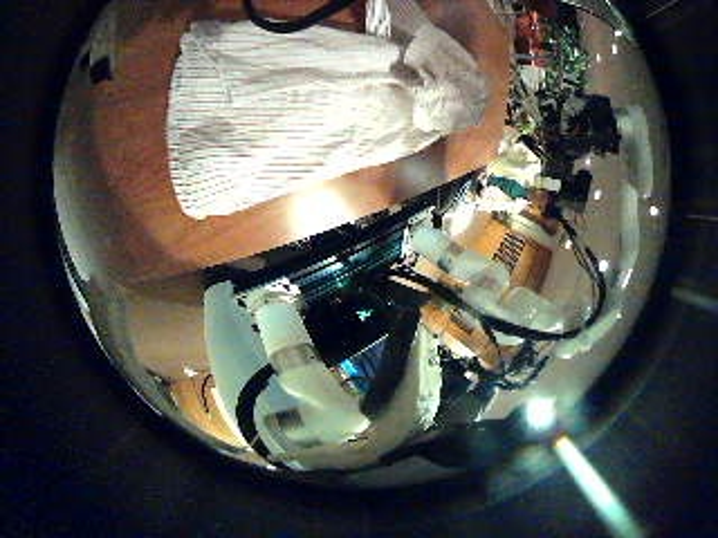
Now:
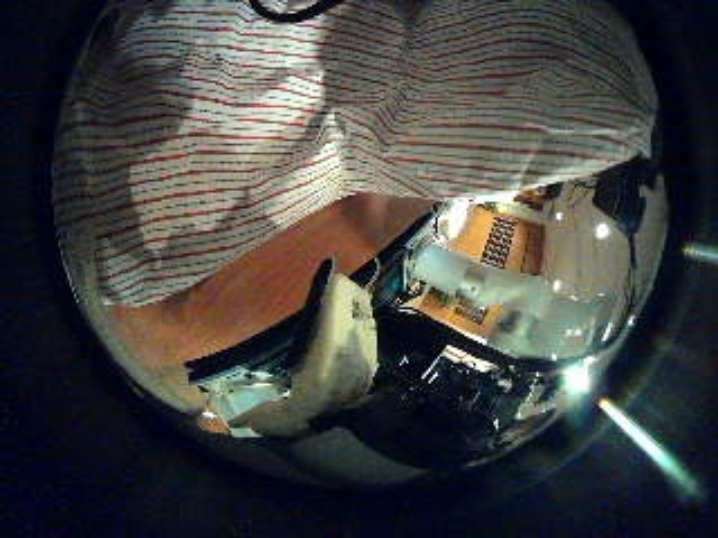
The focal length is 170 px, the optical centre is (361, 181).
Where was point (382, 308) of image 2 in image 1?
[383, 266]
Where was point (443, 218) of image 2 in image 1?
[447, 216]
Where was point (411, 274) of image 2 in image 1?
[409, 244]
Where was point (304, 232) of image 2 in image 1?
[360, 182]
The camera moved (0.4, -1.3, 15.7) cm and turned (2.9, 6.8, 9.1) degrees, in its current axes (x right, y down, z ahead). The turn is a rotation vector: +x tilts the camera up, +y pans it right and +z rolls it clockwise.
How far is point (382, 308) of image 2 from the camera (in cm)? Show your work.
Same point in image 1: (383, 266)
Lens distortion: too large to triangulate
Depth by eye ≈ 33.9 cm
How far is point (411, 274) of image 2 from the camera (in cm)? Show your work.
Same point in image 1: (409, 244)
Lens distortion: too large to triangulate
Depth by eye ≈ 35.3 cm
